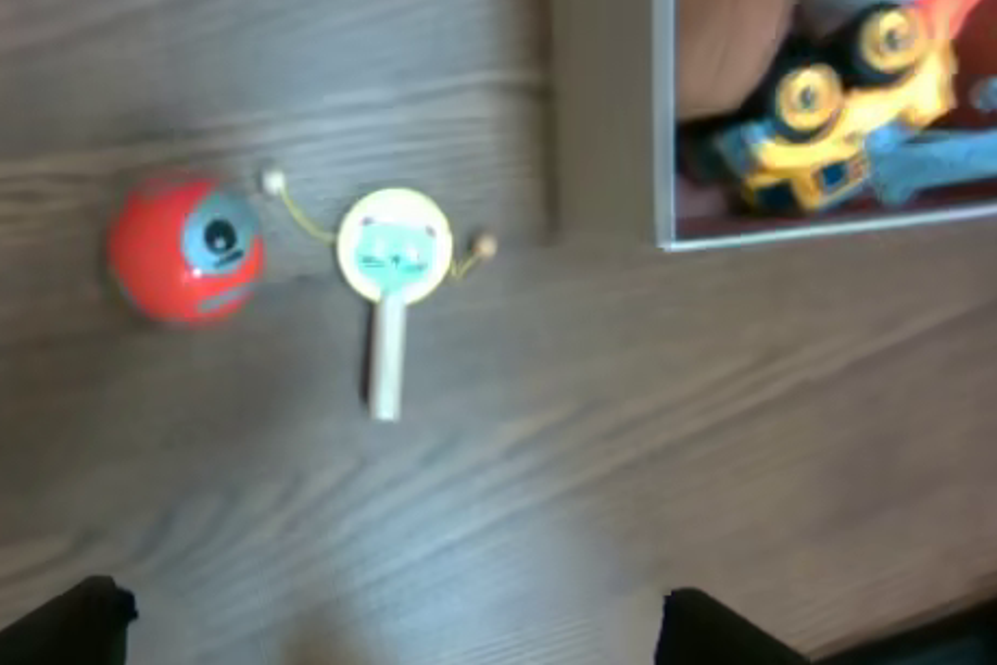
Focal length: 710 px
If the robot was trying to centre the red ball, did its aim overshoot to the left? No
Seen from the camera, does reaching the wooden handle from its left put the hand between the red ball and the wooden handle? Yes
